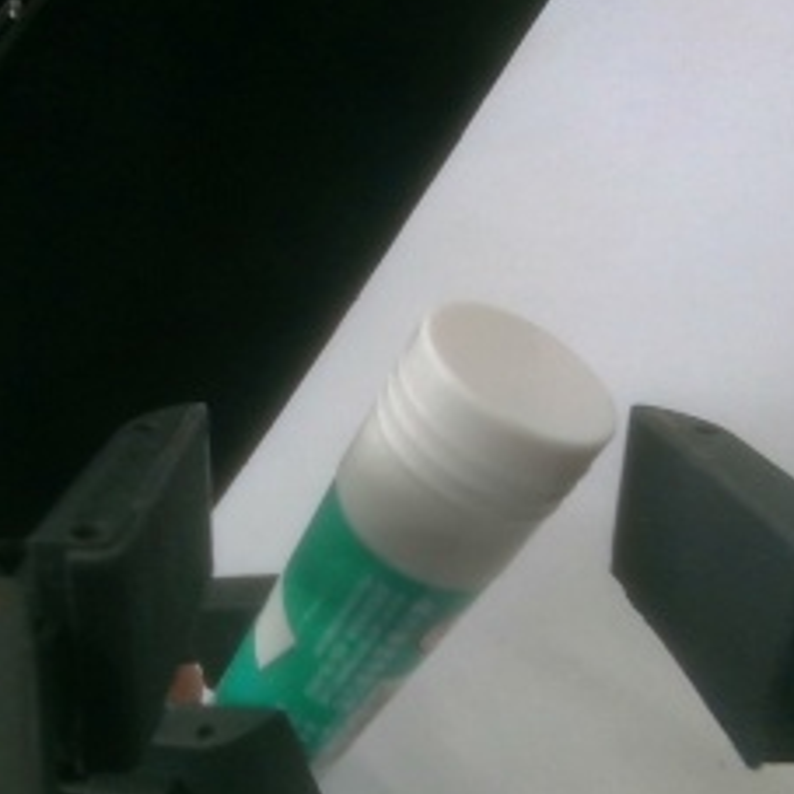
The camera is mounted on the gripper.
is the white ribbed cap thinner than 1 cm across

no

